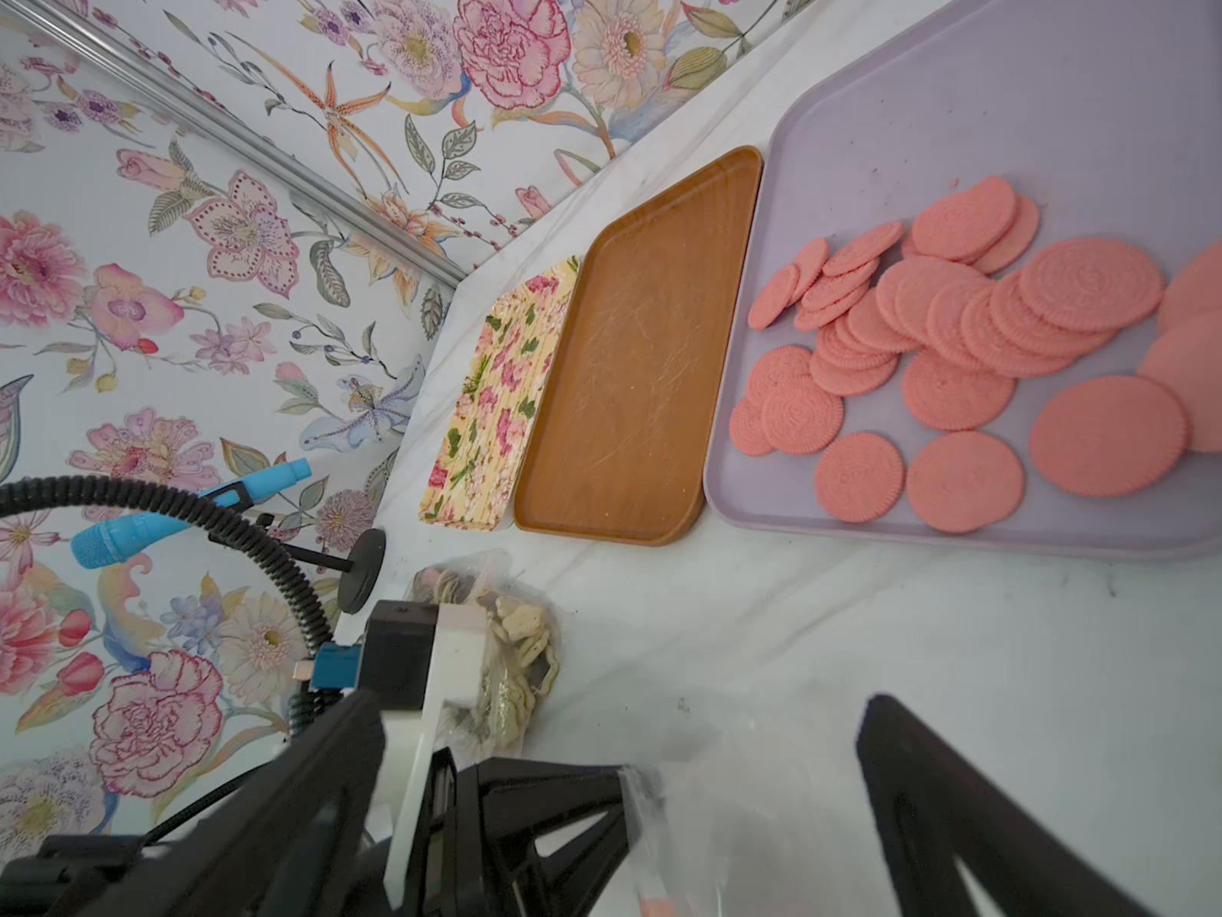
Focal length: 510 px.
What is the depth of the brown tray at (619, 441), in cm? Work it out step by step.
Physical size ≈ 30.3 cm
Edge pixels: (601, 538), (662, 193)
Size in pixels = √((662 − 601)² + (538 − 193)²) = 350 px
Depth = focal length × physical size / size in pixels = 510 × 30.3 / 350 = 44.2 cm
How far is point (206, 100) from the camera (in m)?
0.72
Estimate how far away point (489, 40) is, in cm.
56.8
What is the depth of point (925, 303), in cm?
23.1
